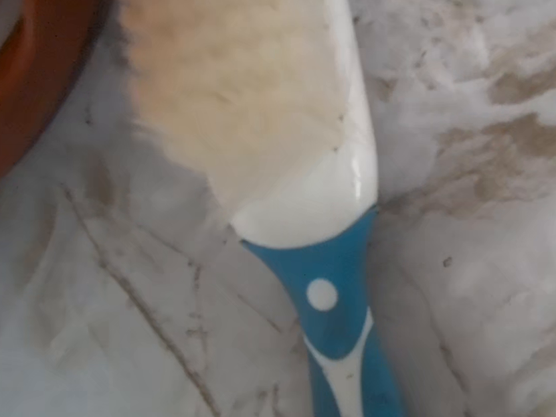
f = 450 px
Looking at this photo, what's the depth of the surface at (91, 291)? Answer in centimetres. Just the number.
13.4
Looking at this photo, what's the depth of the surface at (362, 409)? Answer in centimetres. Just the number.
9.0
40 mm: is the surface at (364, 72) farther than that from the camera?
yes
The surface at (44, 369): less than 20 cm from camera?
yes
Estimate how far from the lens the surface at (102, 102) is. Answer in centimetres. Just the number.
12.8
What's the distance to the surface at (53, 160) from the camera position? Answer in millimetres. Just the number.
135
